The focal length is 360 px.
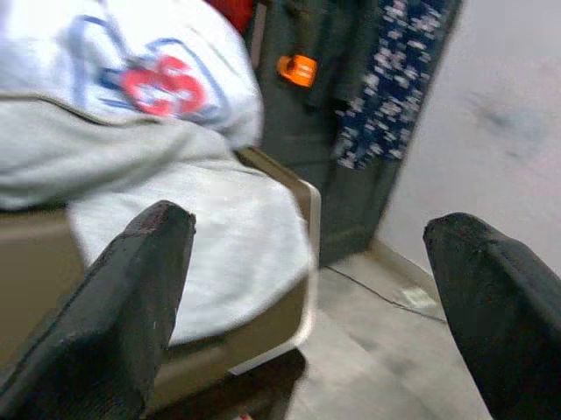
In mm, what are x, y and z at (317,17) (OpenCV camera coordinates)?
(90, -444, 821)

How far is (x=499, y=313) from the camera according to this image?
0.229 feet

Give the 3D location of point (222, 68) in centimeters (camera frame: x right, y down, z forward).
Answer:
(-6.5, -16.0, 40.6)

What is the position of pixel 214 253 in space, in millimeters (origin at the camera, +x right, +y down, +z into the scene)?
(-52, 36, 288)

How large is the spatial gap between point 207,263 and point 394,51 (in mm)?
856

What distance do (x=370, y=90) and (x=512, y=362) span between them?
91.9 cm

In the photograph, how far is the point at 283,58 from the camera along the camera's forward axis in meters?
0.82

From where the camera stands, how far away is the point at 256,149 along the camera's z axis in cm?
47.7

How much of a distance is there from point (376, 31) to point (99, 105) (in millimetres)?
729

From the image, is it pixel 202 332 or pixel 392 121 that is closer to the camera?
pixel 202 332

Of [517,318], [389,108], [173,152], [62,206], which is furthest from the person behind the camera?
[389,108]

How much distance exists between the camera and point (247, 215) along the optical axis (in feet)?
1.01

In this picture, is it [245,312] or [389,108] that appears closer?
[245,312]

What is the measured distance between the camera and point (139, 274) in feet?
0.22

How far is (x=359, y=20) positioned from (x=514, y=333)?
0.92m

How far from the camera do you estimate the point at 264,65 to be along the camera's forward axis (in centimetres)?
80.1

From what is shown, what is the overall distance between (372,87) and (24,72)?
772 mm

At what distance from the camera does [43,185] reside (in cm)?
23.6

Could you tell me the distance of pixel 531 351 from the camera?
0.205 ft

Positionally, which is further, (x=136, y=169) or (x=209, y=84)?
(x=209, y=84)

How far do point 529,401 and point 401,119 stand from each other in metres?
1.13

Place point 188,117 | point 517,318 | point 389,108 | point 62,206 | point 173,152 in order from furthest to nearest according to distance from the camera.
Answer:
point 389,108
point 188,117
point 173,152
point 62,206
point 517,318

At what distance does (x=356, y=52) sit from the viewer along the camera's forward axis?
860 millimetres
